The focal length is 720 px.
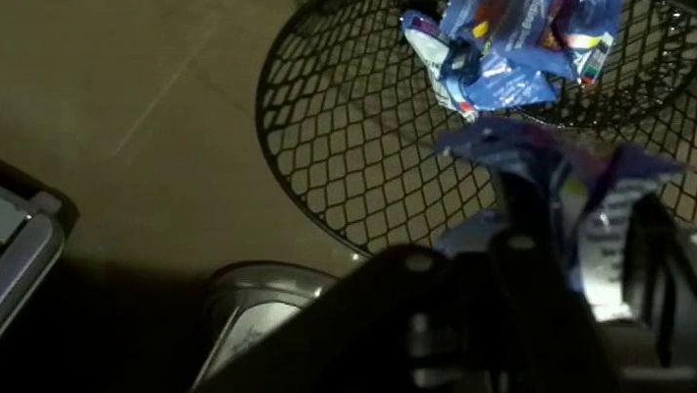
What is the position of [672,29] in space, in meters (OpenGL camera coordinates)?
(0.137, 0.070, -0.286)

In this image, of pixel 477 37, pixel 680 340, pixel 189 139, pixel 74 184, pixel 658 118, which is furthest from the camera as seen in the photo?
pixel 74 184

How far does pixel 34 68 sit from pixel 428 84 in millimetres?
247

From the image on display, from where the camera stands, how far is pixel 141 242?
0.570 metres

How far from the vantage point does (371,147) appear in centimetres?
40.5

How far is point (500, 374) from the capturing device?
0.367 feet

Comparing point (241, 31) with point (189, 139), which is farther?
point (189, 139)

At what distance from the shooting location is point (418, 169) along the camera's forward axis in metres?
0.406

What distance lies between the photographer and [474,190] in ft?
1.348

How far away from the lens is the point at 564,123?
0.340m

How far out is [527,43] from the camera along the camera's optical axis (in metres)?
0.273

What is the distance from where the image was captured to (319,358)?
0.100m

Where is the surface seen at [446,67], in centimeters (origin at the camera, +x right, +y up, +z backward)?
(4.0, 5.3, -29.0)

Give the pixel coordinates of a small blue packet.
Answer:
(508, 147)

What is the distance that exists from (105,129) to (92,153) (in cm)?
3.3

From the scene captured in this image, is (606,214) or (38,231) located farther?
(38,231)

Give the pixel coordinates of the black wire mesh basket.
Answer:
(345,132)

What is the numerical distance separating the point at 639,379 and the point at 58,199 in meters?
0.512

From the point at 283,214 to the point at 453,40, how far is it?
233 millimetres
